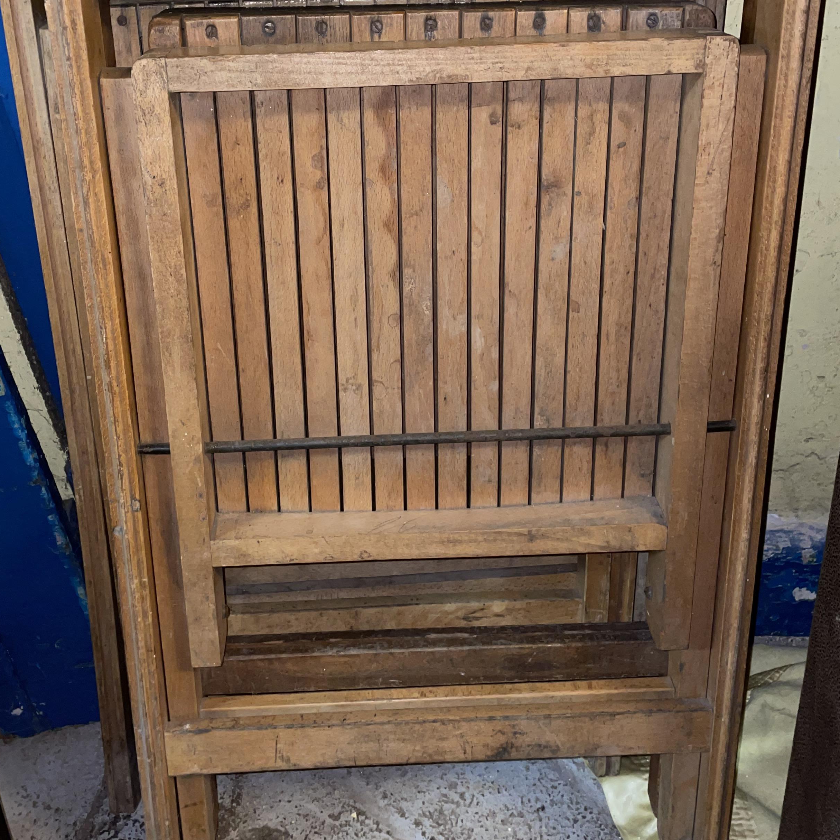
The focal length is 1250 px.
Determine the distance from the wooden chair leg at (674, 799) to the wooden chair frame at (772, 203).
a: 328 mm
b: 475 mm
b
Need depth of pixel (536, 243) from the camera.
a: 442 mm
b: 237 mm
c: 824 mm
c
Taking depth into account, what's the distance between the stacked folding chair at (417, 218) and the metal rod at (413, 437)?
a: 73 mm
b: 34 mm
c: 16 mm
d: 154 mm
d
Give me the depth of the wooden chair leg at (674, 799).
a: 953 mm
b: 543 mm
c: 1669 mm
a
Need depth of the stacked folding chair at (417, 218) from the camera.
a: 816 mm
b: 3631 mm
c: 2208 mm
d: 1343 mm
a
